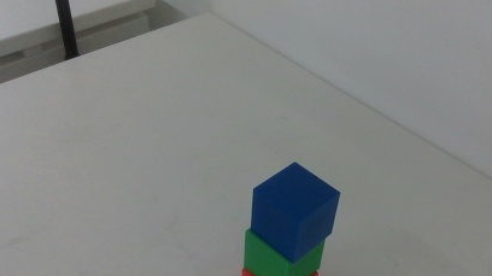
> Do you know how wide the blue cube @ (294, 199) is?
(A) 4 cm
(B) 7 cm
B
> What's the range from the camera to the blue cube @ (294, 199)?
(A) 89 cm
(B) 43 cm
B
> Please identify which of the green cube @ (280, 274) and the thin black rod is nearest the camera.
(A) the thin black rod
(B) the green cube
B
